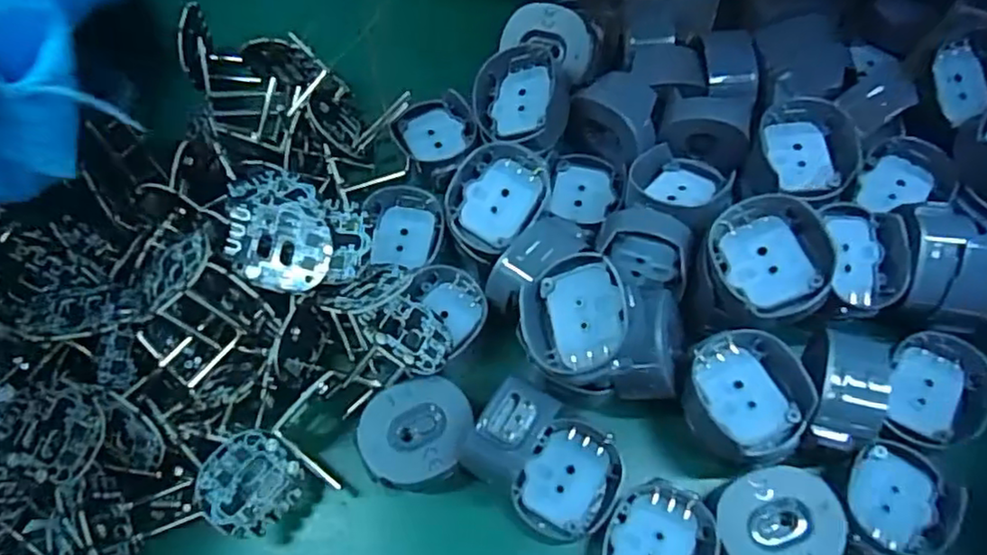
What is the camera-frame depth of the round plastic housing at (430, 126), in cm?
19.7
